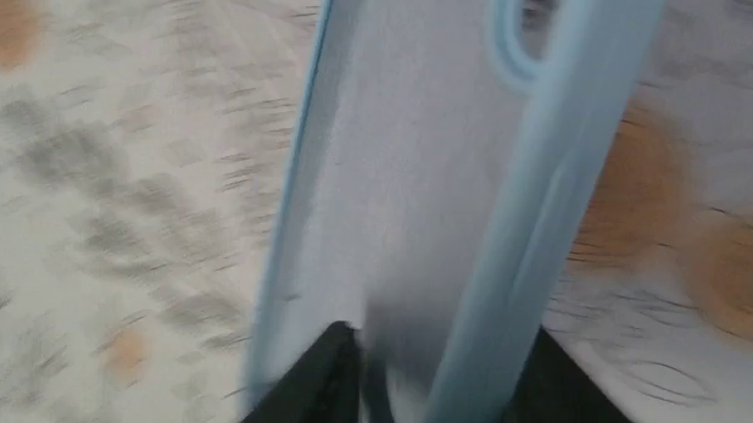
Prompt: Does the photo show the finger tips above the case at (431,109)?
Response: no

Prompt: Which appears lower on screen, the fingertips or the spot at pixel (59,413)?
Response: the spot at pixel (59,413)

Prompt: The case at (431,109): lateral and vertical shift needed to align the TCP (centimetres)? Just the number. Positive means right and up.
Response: (-0.1, 3.2)

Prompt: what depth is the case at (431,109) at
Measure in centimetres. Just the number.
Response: 11.7

